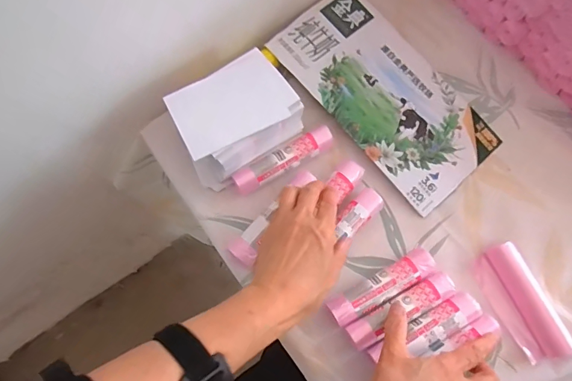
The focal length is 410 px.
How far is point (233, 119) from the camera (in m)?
0.414
